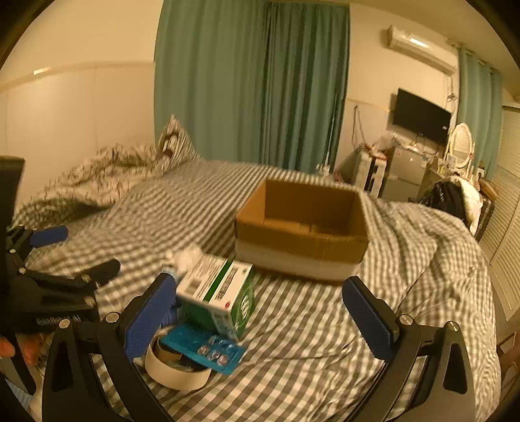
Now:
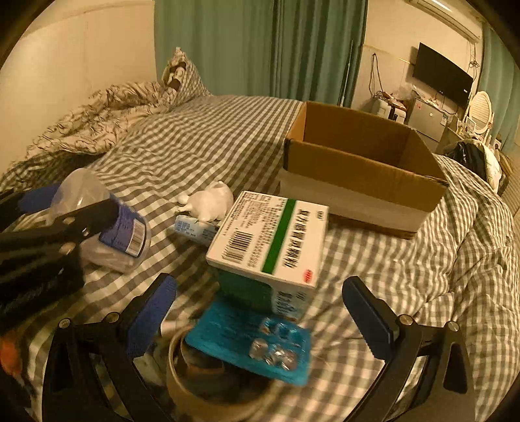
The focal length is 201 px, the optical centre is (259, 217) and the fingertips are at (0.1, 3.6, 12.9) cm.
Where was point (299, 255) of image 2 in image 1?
[225, 292]
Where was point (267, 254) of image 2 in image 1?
[208, 292]
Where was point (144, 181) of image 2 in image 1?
[141, 240]
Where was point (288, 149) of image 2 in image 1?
[236, 225]
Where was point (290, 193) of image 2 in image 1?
[242, 255]
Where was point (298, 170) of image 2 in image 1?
[244, 239]
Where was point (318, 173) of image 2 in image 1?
[258, 241]
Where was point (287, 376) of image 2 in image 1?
[219, 368]
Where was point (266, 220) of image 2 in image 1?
[211, 273]
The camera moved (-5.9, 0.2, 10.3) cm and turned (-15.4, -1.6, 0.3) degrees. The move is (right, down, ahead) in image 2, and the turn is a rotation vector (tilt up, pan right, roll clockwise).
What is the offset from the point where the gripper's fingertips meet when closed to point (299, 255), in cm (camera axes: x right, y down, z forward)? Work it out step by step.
Same point in image 1: (225, 292)
Lens distortion: small
With the camera's turn undone = (225, 292) rotated by (15.4, 1.6, -0.3) degrees = (233, 235)
Parallax in x = 233 - 299 = -66 px
Pixels from centre = 233 - 259 = -26 px
Depth = (focal length * move right - pixels from centre * move ahead) / parallax = (201 * (-5.9) - (-26) * 10.3) / (-66) = (-1185.9 - (-267.8)) / (-66) = -918.1 / (-66) = 13.9 cm
Right of the camera = (x - centre x) * depth / focal length = (299 - 259) * 13.9 / 201 = 2.8 cm
Down from the camera = (y - centre y) * depth / focal length = (255 - 217) * 13.9 / 201 = 2.6 cm
Offset = (right, down, depth) - fingertips = (2.8, 2.6, 13.9) - (0.1, 3.6, 12.9) = (2.7, -1.0, 1.0) cm
Would closing now pinch that exact spot? maybe
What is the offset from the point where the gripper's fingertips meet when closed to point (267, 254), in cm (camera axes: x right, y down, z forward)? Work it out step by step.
Same point in image 1: (208, 292)
Lens distortion: too large to triangulate
Depth: about 13.3 cm
Right of the camera = (x - centre x) * depth / focal length = (267 - 259) * 13.3 / 201 = 0.5 cm
Down from the camera = (y - centre y) * depth / focal length = (254 - 217) * 13.3 / 201 = 2.4 cm
Offset = (right, down, depth) - fingertips = (0.5, 2.4, 13.3) - (0.1, 3.6, 12.9) = (0.4, -1.2, 0.4) cm
Would closing now pinch that exact spot? maybe
